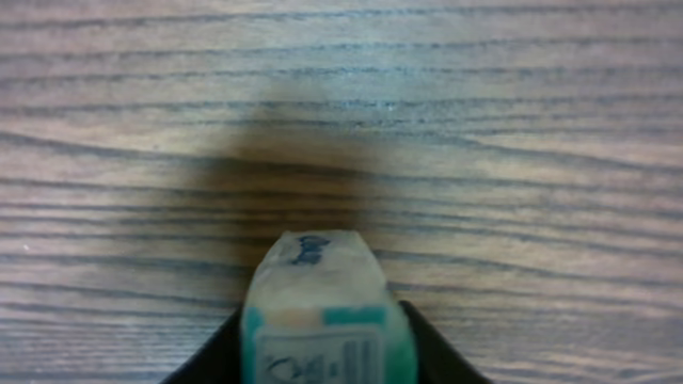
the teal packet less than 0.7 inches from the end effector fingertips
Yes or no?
no

